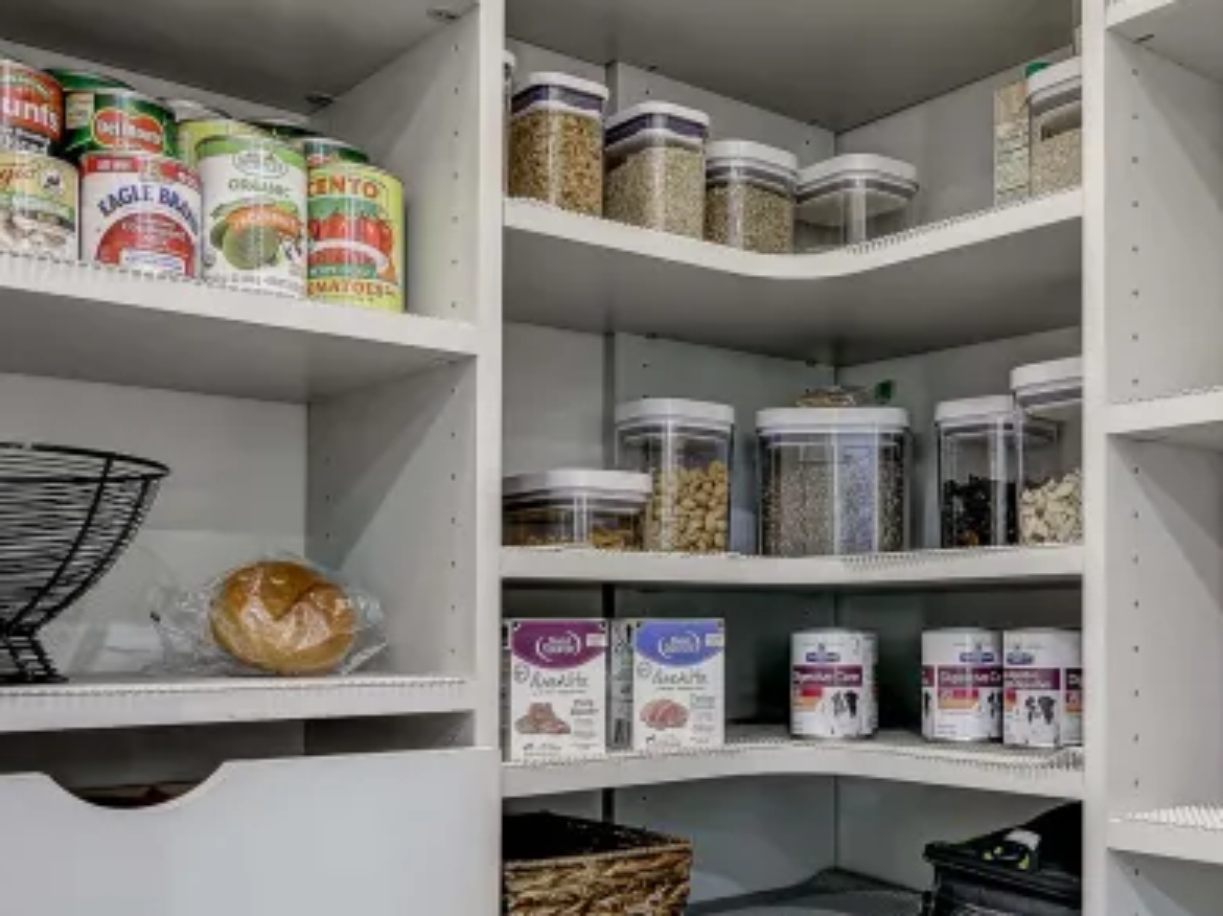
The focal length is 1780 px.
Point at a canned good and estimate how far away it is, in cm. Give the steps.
Position in the image: (252, 214)
Edges: (243, 133), (261, 293)
Size in the image = √((261 − 243)² + (293 − 133)²) = 161 px
Physical size ≈ 11.5 cm
Depth = focal length × physical size / size in the image = 1780 × 11.5 / 161 = 127.1 cm
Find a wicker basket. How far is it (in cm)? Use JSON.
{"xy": [587, 908], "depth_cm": 142.3}
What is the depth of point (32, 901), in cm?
111.2
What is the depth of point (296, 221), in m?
1.29
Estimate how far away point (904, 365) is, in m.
1.89
